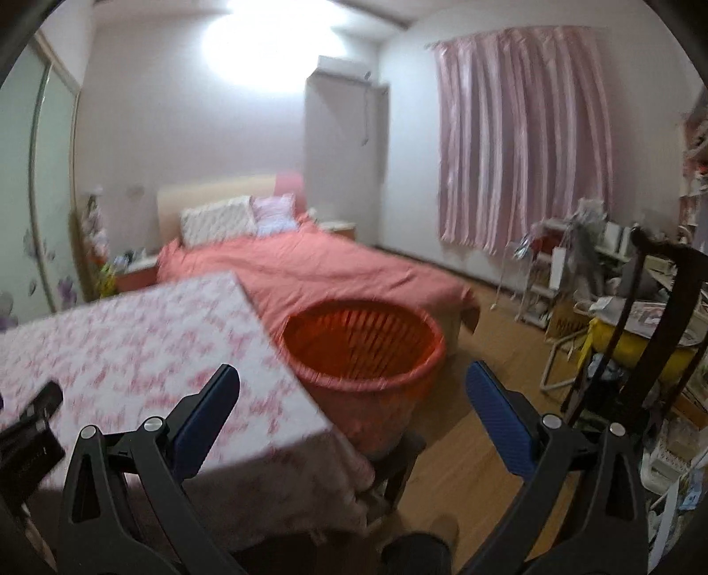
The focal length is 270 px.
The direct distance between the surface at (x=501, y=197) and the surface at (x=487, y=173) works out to 0.27 meters.
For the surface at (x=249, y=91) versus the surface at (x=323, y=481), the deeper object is the surface at (x=249, y=91).
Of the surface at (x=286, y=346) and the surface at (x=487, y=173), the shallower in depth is the surface at (x=286, y=346).
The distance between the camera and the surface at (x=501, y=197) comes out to 2.03 meters.
